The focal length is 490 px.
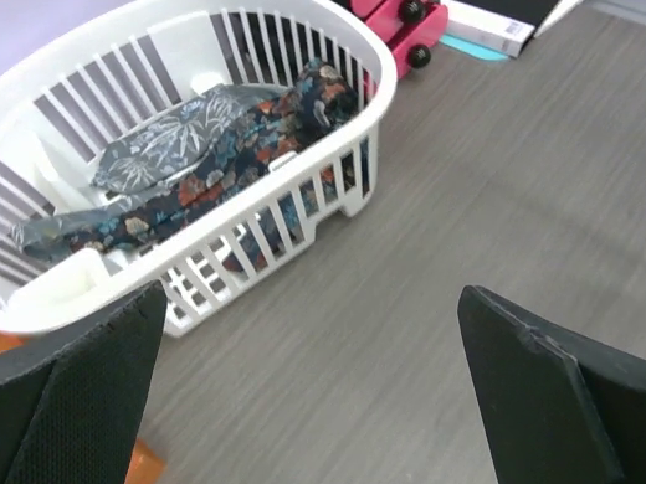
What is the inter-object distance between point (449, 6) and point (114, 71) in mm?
447

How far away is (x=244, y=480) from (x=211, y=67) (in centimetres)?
46.7

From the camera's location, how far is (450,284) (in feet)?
1.555

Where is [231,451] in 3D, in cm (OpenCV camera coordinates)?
(-7.9, 18.0, 42.2)

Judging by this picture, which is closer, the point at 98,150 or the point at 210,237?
the point at 210,237

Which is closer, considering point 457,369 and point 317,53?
point 457,369

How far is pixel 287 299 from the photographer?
49.0cm

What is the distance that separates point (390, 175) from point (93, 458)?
0.483 meters

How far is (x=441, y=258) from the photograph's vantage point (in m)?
0.490

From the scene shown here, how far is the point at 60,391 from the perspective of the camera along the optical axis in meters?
0.089

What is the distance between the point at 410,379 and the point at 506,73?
1.350 ft

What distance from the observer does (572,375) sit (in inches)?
3.40

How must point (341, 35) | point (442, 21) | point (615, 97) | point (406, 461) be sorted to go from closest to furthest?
point (406, 461) → point (341, 35) → point (615, 97) → point (442, 21)

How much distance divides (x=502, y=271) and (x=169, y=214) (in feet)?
1.181

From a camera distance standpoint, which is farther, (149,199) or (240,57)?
(240,57)

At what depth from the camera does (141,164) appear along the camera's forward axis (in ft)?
1.945

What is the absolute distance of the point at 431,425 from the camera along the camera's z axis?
41.1 cm

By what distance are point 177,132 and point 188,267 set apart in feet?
0.895

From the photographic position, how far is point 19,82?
0.499 meters

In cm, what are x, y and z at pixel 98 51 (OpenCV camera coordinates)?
(-24.9, -21.2, 53.6)

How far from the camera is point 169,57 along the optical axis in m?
0.581

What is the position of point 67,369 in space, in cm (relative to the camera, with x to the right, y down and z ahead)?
(-4.8, 2.4, 9.1)

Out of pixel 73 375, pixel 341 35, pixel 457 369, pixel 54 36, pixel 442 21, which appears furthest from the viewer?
pixel 442 21
